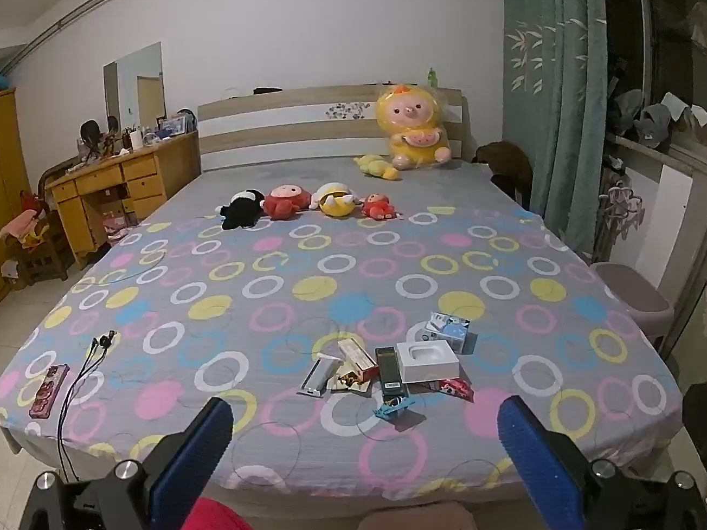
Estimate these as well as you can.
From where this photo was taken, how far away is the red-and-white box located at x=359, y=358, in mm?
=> approximately 584 mm
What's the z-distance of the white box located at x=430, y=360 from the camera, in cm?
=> approximately 53.8 cm
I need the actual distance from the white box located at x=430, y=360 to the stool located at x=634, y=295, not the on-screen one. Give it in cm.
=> approximately 76.1 cm
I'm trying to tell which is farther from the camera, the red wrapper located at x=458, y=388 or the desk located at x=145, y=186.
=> the desk
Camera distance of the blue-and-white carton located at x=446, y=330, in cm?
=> approximately 62.1 cm
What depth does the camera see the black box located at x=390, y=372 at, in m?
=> approximately 0.567 m
